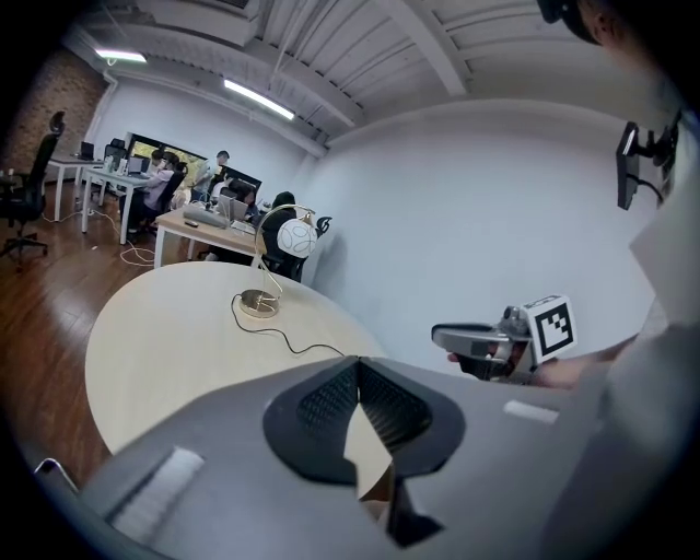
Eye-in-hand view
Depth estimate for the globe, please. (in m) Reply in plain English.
From where the picture was taken, the globe is about 0.480 metres away.

